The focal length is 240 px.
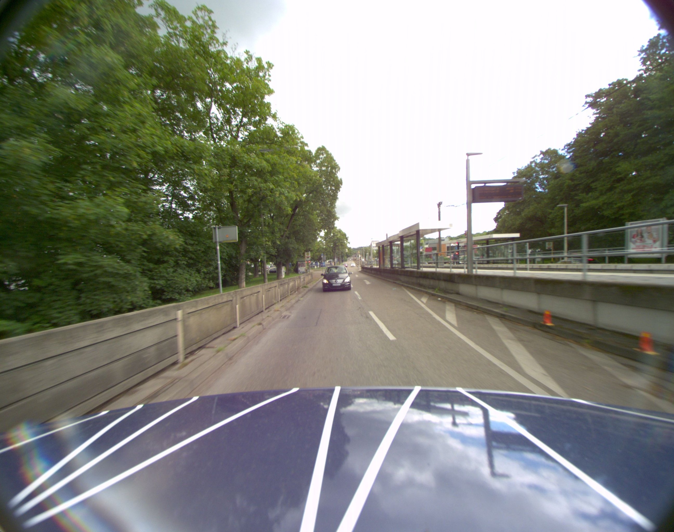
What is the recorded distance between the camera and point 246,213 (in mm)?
13801

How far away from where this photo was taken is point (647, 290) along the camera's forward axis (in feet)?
13.6

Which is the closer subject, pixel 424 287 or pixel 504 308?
pixel 504 308

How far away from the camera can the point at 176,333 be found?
3637 millimetres

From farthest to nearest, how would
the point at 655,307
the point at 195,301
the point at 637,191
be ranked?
the point at 637,191
the point at 195,301
the point at 655,307

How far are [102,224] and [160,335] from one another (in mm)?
2772

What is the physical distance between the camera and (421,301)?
10.1 m

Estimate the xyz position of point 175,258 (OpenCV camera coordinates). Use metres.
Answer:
(-6.79, -0.42, 9.88)

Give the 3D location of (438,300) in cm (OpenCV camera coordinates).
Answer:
(405, 128, 960)

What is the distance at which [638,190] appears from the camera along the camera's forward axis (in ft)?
59.8

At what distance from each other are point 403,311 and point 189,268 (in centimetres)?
1013

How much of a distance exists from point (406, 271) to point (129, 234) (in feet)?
51.4

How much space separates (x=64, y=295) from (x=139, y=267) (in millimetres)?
3550

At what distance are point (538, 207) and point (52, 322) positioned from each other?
134 feet

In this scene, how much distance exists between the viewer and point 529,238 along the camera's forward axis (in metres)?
35.9

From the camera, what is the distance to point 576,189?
23.7 m

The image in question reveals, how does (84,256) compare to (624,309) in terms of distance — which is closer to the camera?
(624,309)

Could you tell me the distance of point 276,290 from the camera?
378 inches

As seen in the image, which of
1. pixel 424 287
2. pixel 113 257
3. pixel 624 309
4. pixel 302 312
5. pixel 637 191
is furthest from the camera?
pixel 637 191

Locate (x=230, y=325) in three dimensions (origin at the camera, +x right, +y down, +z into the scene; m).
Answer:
(-2.50, 1.32, 5.49)

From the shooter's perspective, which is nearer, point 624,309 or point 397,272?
point 624,309

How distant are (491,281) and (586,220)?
24528 mm

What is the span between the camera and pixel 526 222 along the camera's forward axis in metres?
31.2
